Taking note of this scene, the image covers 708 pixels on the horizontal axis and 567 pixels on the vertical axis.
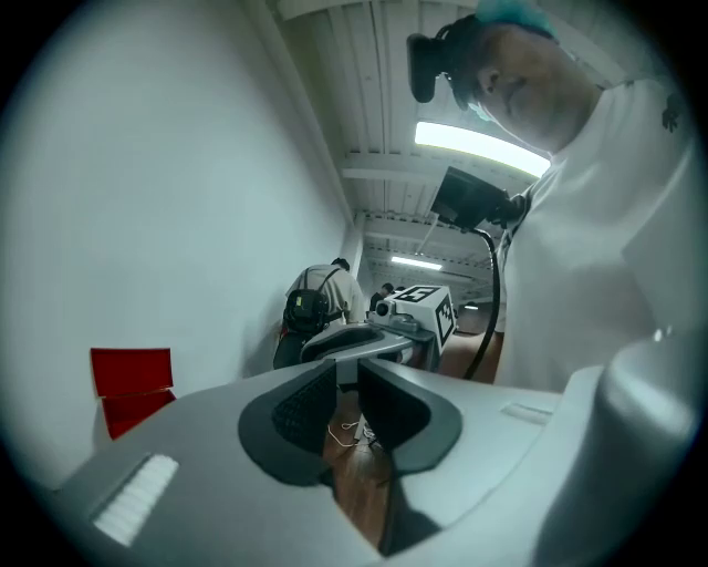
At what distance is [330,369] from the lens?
9.7cm

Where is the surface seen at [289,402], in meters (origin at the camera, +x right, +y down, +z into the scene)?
(-0.029, 0.054, 0.063)

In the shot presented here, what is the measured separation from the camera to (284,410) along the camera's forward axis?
0.060m

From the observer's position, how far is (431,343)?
0.161 meters

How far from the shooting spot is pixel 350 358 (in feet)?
0.395

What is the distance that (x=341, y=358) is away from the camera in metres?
0.119

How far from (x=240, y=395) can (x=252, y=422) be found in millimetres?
15

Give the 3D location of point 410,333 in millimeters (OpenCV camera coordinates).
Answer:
(59, 54, 168)

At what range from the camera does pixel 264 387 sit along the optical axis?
0.066 metres

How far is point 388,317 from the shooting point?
0.659 feet

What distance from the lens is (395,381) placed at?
7.3 centimetres

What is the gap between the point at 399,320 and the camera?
18.6 cm

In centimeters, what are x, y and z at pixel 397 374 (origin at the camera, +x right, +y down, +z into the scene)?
(2.2, 4.8, 7.9)
